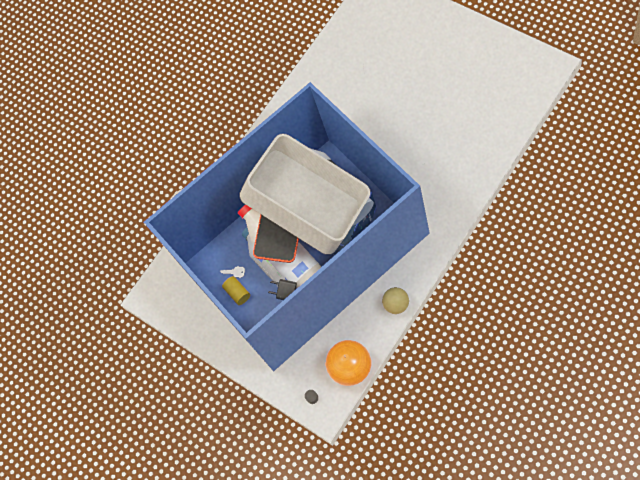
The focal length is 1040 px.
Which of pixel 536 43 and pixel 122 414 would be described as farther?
pixel 122 414

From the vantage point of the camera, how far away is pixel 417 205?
1.859 m

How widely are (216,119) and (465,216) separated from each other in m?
1.323

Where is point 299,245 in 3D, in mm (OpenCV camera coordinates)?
(-38, 10, 1910)

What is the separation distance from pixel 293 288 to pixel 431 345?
967 millimetres

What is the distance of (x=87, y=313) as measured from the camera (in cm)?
297.5

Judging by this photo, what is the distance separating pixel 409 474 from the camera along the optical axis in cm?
264.9

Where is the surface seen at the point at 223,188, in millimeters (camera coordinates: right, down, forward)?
(-182, -97, 1964)

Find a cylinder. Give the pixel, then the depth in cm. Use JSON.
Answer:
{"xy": [236, 290], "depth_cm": 199.1}

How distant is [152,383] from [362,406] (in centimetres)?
58.8

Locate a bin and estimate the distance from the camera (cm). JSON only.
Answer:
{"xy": [305, 194], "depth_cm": 186.0}

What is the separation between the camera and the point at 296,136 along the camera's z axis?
201.4 cm

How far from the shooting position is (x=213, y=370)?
284.5 centimetres

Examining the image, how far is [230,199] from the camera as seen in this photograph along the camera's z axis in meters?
2.011

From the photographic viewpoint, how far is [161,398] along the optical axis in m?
2.841

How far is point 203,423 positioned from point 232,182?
3.380 feet

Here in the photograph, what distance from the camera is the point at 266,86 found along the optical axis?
3156 mm

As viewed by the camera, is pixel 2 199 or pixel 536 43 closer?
pixel 536 43

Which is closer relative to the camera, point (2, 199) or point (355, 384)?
point (355, 384)
